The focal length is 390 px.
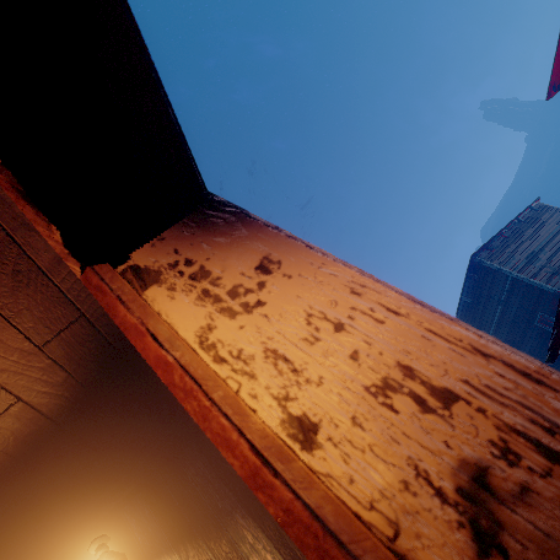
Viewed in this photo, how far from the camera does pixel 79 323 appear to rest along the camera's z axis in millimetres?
2704

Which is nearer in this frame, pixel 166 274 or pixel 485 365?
pixel 485 365

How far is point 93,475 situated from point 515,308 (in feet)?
75.7

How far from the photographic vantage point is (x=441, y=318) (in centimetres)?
50

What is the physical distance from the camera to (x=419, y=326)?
50 cm

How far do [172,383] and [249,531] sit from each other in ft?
10.7

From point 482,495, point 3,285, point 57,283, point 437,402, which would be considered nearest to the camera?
point 482,495

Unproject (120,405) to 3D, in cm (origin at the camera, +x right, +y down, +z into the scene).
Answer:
(-133, 105, 328)

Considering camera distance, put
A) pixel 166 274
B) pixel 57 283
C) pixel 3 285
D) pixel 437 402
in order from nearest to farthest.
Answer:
pixel 437 402 < pixel 166 274 < pixel 3 285 < pixel 57 283

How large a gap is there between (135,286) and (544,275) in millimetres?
23927

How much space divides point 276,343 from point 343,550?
0.81 feet

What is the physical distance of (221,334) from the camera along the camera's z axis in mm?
565

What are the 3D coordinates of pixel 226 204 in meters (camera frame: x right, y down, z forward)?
(-0.11, -0.15, 0.80)

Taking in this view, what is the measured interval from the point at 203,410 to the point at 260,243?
31 centimetres

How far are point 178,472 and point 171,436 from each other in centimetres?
33

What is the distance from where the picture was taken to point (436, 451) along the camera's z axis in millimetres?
398

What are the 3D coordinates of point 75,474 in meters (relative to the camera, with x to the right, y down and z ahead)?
(-1.71, 1.63, 3.27)

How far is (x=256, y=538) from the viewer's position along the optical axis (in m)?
3.16

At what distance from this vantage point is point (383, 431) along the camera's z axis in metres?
0.42

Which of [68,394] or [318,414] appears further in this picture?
[68,394]

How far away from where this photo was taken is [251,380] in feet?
1.65

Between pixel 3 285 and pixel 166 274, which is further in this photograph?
pixel 3 285

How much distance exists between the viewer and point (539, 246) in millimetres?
22099
